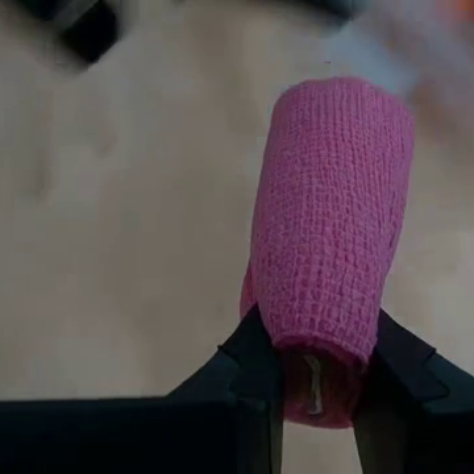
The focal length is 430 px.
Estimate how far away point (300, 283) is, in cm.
8.8
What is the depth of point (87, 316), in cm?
27.6
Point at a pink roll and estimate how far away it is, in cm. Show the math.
Location: (339, 152)
Endpoints: (292, 420), (353, 77)
Size in the image = √((353 - 292)² + (420 - 77)²) = 348 px
Actual size ≈ 9.3 cm
Distance from the camera = focal length · actual size / size in the image = 430 · 9.3 / 348 = 11.5 cm
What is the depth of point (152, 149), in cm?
34.9
